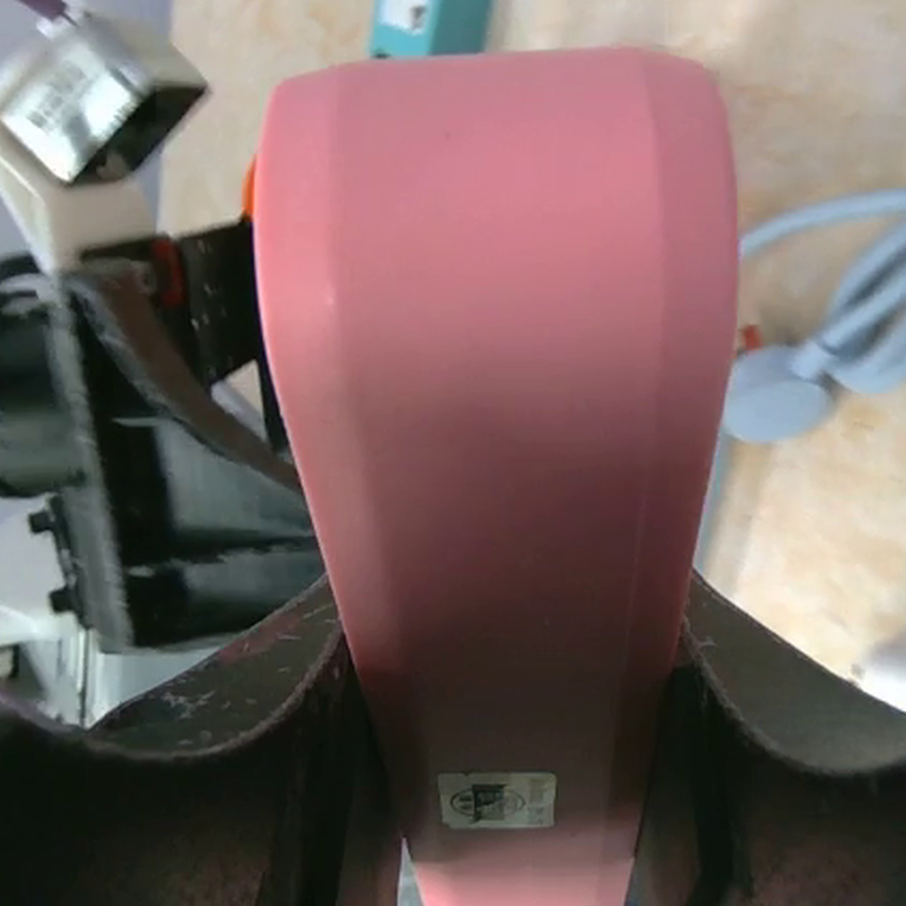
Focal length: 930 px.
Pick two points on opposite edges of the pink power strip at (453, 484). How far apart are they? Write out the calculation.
True span ~ 3.0 cm
Opposite edges: (307, 491), (706, 473)
Span in the image = sqrt((706 - 307)**2 + (491 - 473)**2) = 399 px
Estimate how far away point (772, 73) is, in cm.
32.8
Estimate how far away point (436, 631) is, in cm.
8.0
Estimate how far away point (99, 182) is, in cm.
25.6
